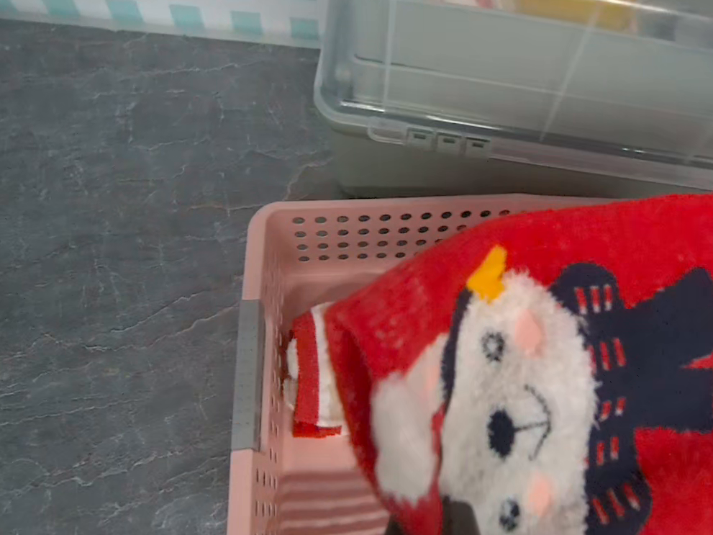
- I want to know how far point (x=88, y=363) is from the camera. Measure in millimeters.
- 369 mm or so.
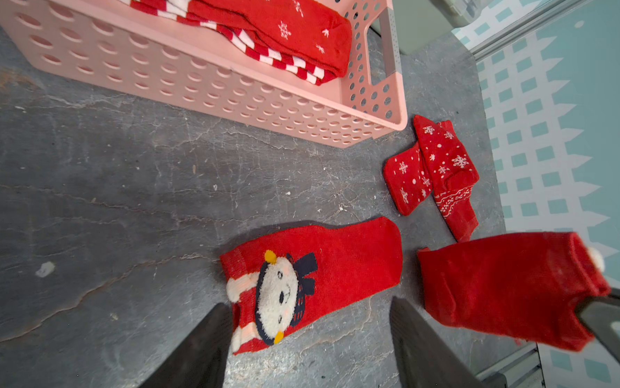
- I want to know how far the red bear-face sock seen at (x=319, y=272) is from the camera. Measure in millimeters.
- 235 mm or so.
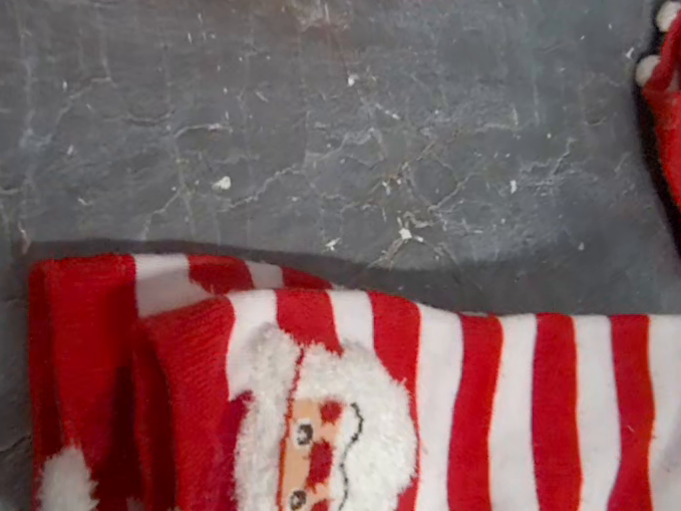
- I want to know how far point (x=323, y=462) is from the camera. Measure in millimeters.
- 161 mm or so.
